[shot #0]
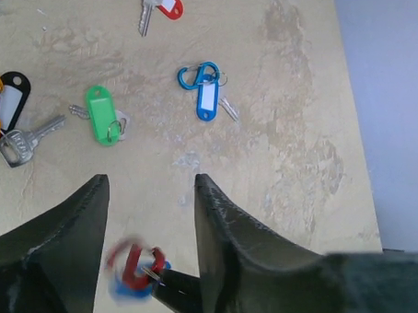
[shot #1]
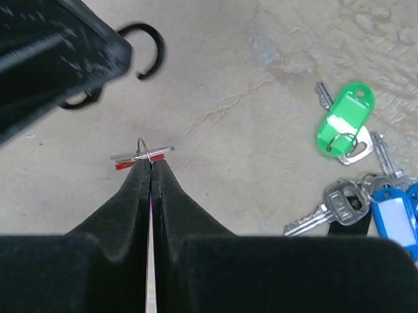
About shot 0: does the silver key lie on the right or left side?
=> left
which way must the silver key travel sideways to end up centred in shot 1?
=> left
